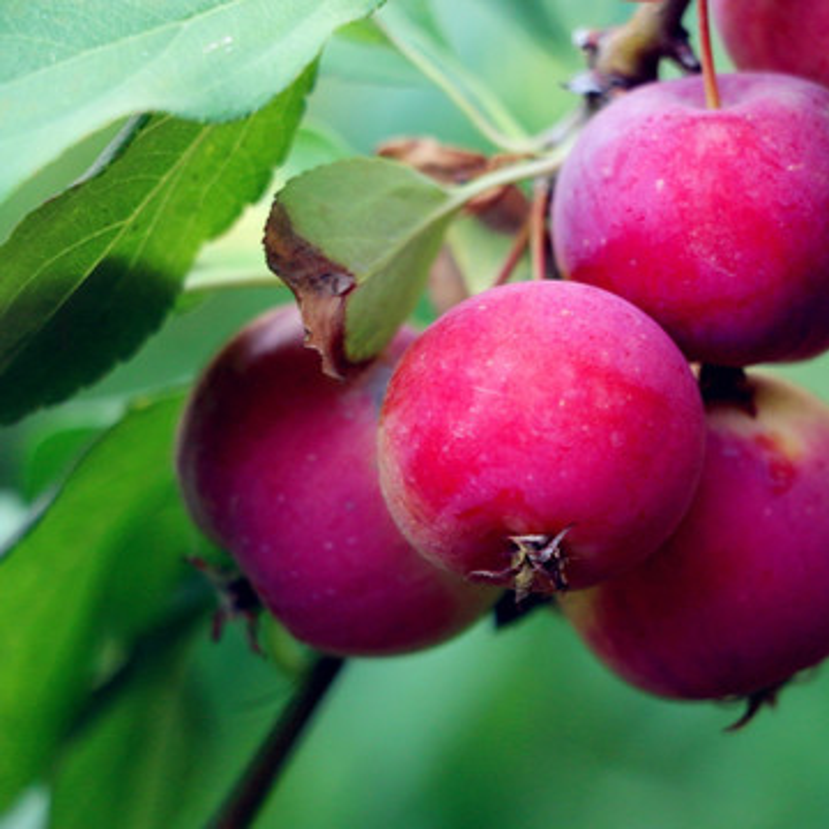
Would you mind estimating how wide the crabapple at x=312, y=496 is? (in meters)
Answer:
About 0.038 m
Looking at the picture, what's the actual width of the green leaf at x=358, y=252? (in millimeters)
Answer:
About 17 mm
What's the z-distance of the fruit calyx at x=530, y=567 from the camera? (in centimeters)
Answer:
About 19.9 cm
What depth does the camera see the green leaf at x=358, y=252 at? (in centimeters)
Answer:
About 21.4 cm
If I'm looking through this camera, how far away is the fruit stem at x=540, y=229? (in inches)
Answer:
About 9.3 in
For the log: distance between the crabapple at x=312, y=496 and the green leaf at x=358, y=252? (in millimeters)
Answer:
About 33 mm
